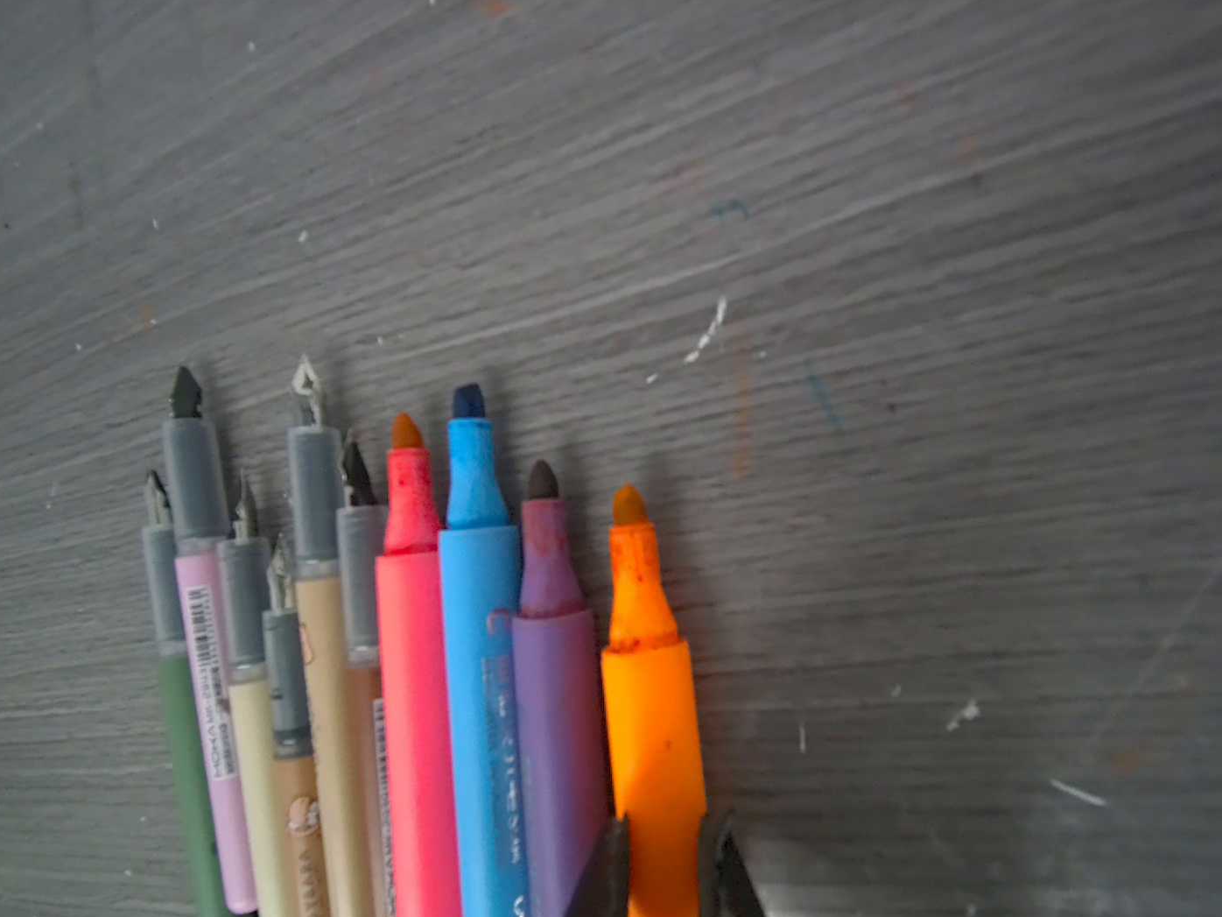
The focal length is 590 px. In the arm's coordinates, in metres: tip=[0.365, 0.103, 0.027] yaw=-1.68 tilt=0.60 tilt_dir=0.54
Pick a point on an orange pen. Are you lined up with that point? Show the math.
Orange pen: at (643, 663)
Where the gripper would land if it went straight down: (666, 850)
Gap right in the image ≈ -0.004 m
Gap up in the image ≈ 0.028 m
Image right, in the arm's axes = (cos(yaw), sin(yaw)) = (cos(-1.68), sin(-1.68)) = (-0.109, -0.994)
Image up, in the arm's axes = (-sin(yaw), cos(yaw)) = (0.994, -0.109)
Move = gap right * image right + gap up * image up = -0.004 * (-0.109, -0.994) + 0.028 * (0.994, -0.109) = (0.028, 0.001) m
New position = tip + move = (0.365, 0.103) + (0.028, 0.001) = (0.393, 0.104) m
Distance to move = sqrt(0.028^2 + 0.001^2) = 0.028 m
Lined up (within 0.02 m)? 0.028 >= 0.02, so no
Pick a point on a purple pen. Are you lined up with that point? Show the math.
Purple pen: at (188, 433)
Where the gripper would land if it went straight down: (666, 850)
Gap right in the image ≈ -0.121 m
Gap up in the image ≈ 0.069 m
Image right, in the arm's axes = (cos(yaw), sin(yaw)) = (cos(-1.68), sin(-1.68)) = (-0.109, -0.994)
Image up, in the arm's axes = (-sin(yaw), cos(yaw)) = (0.994, -0.109)
Move = gap right * image right + gap up * image up = -0.121 * (-0.109, -0.994) + 0.069 * (0.994, -0.109) = (0.082, 0.113) m
New position = tip + move = (0.365, 0.103) + (0.082, 0.113) = (0.447, 0.216) m
Distance to move = sqrt(0.082^2 + 0.113^2) = 0.140 m
Lined up (within 0.02 m)? 0.140 >= 0.02, so no
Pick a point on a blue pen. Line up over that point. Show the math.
Blue pen: at (480, 539)
Where the gripper would land if it went straight down: (666, 850)
Gap right in the image ≈ -0.036 m
Gap up in the image ≈ 0.046 m
Image right, in the arm's axes = (cos(yaw), sin(yaw)) = (cos(-1.68), sin(-1.68)) = (-0.109, -0.994)
Image up, in the arm's axes = (-sin(yaw), cos(yaw)) = (0.994, -0.109)
Move = gap right * image right + gap up * image up = -0.036 * (-0.109, -0.994) + 0.046 * (0.994, -0.109) = (0.050, 0.031) m
New position = tip + move = (0.365, 0.103) + (0.050, 0.031) = (0.415, 0.134) m
Distance to move = sqrt(0.050^2 + 0.031^2) = 0.059 m
Lined up before the move (within 0.02 m)? 0.059 >= 0.02, so no
